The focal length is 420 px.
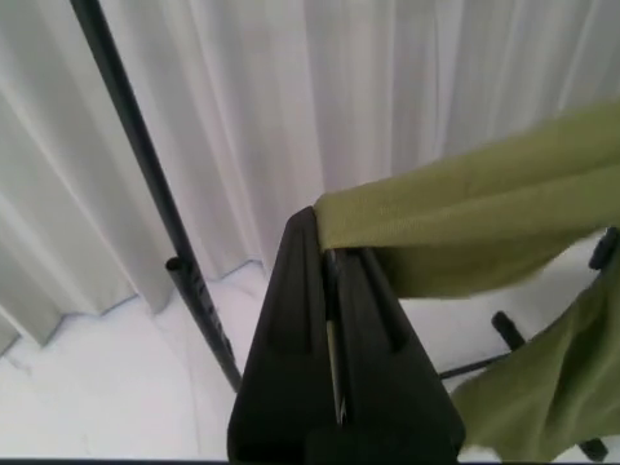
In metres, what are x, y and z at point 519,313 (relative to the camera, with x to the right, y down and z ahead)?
(0.604, 0.234, 1.243)

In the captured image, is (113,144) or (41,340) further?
(41,340)

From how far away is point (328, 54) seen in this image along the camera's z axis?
3.361 feet

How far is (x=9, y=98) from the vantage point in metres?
0.84

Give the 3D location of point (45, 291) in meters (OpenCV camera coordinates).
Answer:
(-0.830, 0.185, 1.254)

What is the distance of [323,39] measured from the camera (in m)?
0.99

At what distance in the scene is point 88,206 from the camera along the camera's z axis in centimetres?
105.1

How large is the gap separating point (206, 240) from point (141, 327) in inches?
13.98

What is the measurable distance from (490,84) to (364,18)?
1.505 ft

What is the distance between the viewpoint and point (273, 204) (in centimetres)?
129.3

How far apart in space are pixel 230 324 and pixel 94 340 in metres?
0.44

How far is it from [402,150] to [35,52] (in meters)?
0.96

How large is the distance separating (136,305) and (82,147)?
0.60 metres

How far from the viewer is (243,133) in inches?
42.75

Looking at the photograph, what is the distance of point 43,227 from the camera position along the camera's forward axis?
1092 mm

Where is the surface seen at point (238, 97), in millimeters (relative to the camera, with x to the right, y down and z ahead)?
(-178, -332, 1021)

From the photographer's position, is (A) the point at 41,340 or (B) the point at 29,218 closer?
(B) the point at 29,218

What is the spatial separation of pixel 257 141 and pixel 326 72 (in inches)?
9.87

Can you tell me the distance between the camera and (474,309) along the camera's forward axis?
49.97 inches

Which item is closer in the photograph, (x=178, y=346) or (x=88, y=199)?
(x=88, y=199)

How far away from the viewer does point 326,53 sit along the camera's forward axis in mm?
1019
